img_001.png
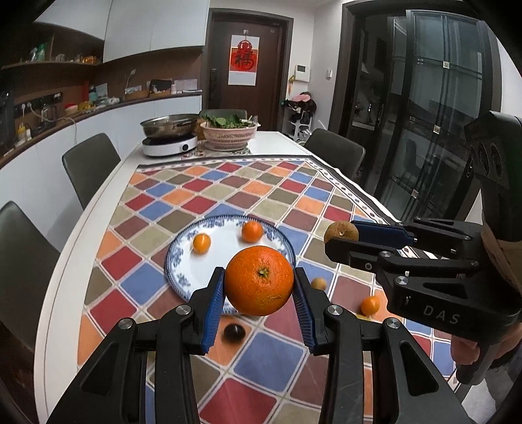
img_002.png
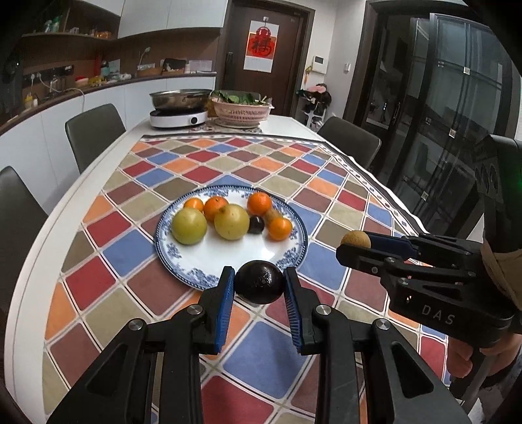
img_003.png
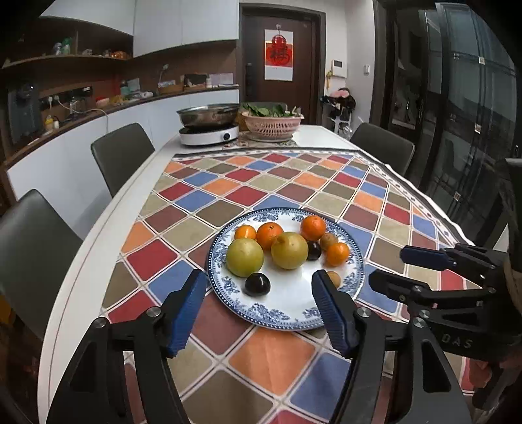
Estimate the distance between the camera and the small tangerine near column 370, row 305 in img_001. 248 millimetres
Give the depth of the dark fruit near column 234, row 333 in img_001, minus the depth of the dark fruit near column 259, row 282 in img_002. 113 millimetres
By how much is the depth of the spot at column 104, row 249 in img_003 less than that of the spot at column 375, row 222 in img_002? 89 millimetres
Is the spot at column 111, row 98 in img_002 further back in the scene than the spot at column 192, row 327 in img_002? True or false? true
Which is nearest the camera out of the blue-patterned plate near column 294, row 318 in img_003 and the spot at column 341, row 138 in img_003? the blue-patterned plate near column 294, row 318 in img_003
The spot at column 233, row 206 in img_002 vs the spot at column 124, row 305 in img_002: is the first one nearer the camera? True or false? false
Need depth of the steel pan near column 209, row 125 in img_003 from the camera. 671 millimetres
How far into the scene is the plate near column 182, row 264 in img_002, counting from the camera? 226 millimetres
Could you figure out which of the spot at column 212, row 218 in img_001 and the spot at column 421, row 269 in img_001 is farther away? the spot at column 212, row 218 in img_001
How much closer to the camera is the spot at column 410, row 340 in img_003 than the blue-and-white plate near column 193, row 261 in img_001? 266 millimetres
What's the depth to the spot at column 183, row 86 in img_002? 1432 millimetres
